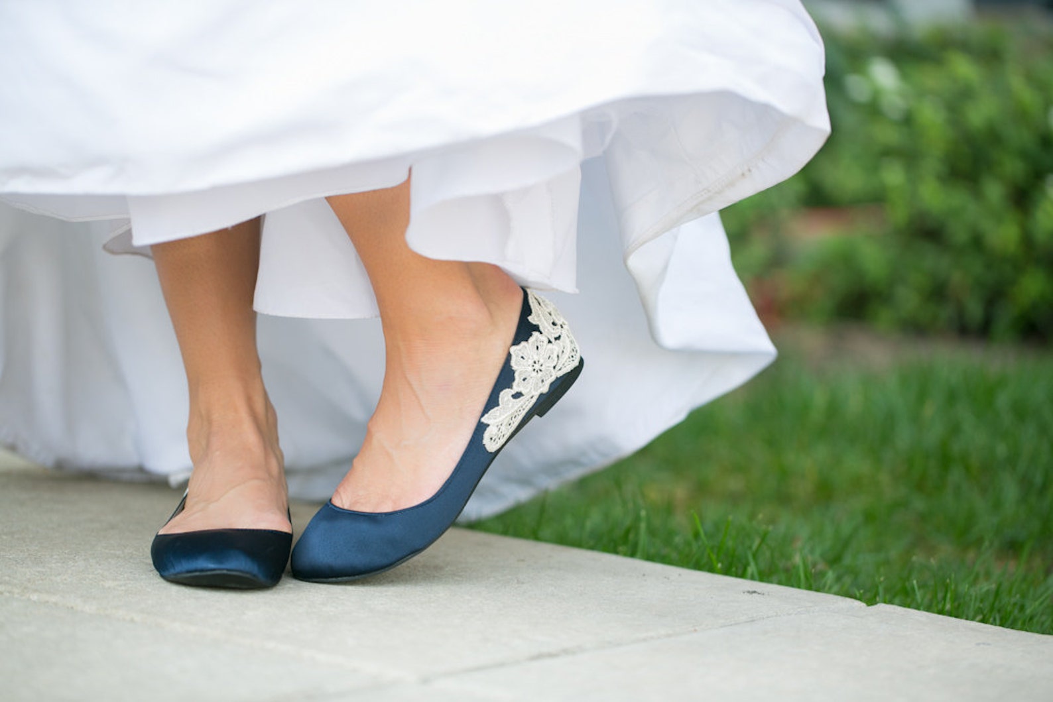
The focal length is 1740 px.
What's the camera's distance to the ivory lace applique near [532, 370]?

1.123 metres.

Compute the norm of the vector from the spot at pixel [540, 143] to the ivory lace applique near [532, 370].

0.166 metres.

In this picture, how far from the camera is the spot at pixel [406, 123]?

0.993 metres.

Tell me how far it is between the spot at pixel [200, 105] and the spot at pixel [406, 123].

0.119 metres.

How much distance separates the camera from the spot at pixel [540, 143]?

1.028 metres.

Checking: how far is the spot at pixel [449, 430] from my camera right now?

1.095 metres.

